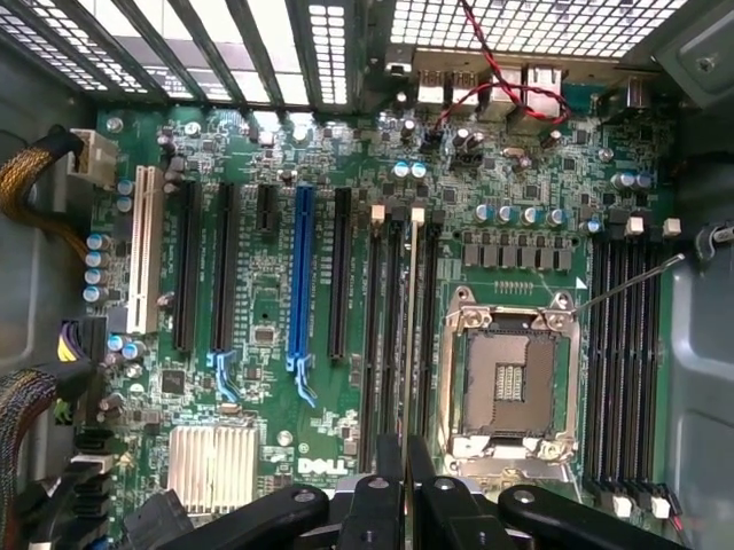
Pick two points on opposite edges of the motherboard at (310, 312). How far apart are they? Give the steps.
Actual size ≈ 31.0 cm
Edges: (107, 324), (668, 293)
Size in the image = √((668 - 107)² + (324 - 293)²) = 562 px
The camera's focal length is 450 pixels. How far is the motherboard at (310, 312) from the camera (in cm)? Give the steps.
Distance = focal length × actual size / size in the image = 450 × 31.0 / 562 = 24.8 cm
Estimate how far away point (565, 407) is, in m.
0.249
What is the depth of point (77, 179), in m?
0.237
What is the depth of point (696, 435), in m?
0.233
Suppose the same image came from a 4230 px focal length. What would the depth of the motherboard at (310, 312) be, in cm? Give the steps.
Distance = focal length × actual size / size in the image = 4230 × 31.0 / 562 = 233.3 cm
